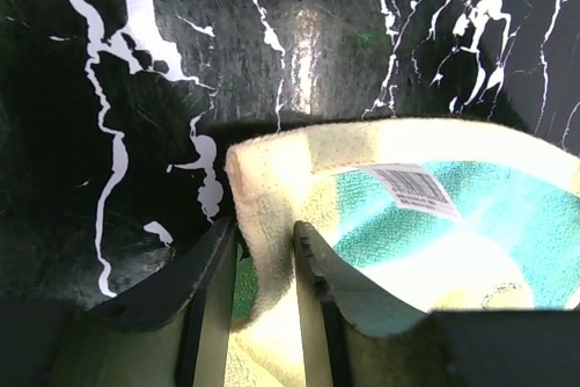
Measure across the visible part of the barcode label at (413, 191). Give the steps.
Actual size ≈ 1.8 cm
Opposite edges: (399, 206), (431, 174)
Size in the image = √((431 - 399)² + (206 - 174)²) = 45 px
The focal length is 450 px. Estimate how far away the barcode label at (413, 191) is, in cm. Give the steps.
Depth = focal length · actual size / size in the image = 450 · 1.8 / 45 = 18.0 cm
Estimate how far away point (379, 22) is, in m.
0.15
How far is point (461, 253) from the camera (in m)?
0.21
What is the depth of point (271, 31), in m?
0.13
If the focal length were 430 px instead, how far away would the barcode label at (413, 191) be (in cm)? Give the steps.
Depth = focal length · actual size / size in the image = 430 · 1.8 / 45 = 17.2 cm
